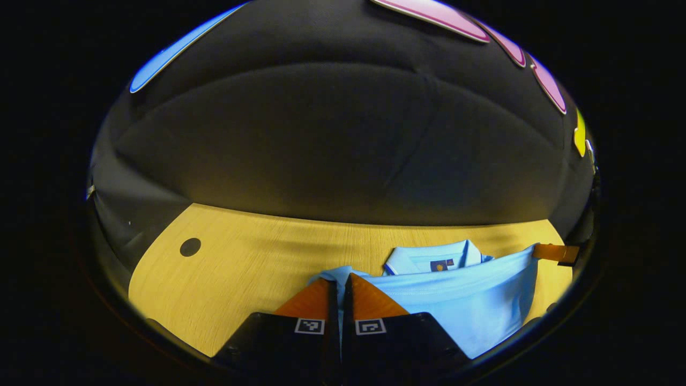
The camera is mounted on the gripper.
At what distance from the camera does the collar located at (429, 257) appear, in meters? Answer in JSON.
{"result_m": 0.233}

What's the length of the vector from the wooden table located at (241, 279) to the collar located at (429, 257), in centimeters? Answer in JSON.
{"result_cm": 29.1}

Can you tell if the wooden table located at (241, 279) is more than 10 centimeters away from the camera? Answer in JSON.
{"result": true}

